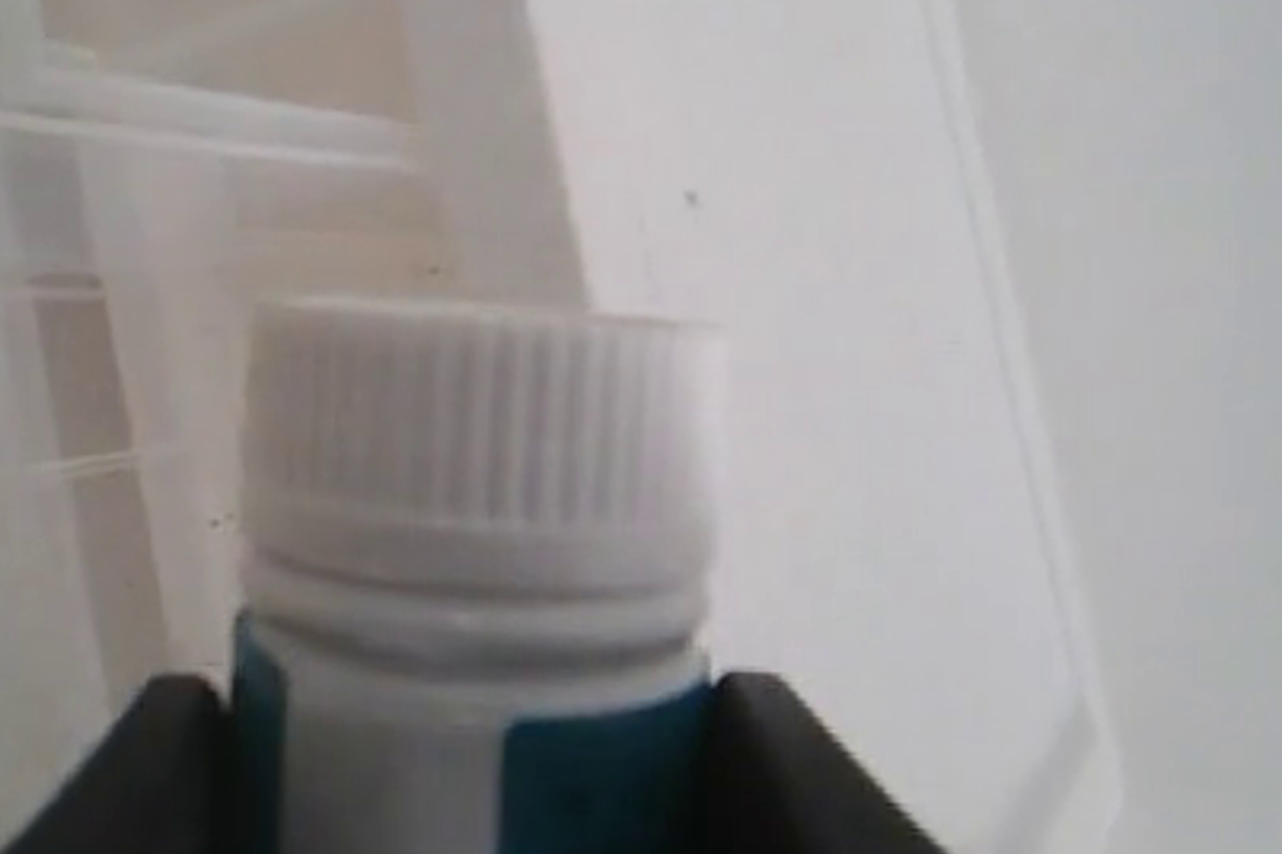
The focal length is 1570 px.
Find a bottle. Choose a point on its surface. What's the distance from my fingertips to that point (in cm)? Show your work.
Where the fingertips would meet: pixel (466, 790), depth: about 12.0 cm
Bottle: pixel (467, 705), depth: about 10.1 cm
Ahead = object depth - fingertip depth = 10.1 - 12.0 = -1.9 cm
Right of the fingertips: about 0.0 cm
Down from the fingertips: about -1.1 cm
Distance = sqrt(ahead^2 + right^2 + down^2) = sqrt((-1.9)^2 + 0.0^2 + (-1.1)^2) = 2.2 cm
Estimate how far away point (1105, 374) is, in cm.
39.4
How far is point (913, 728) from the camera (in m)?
0.255
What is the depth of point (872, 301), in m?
0.289
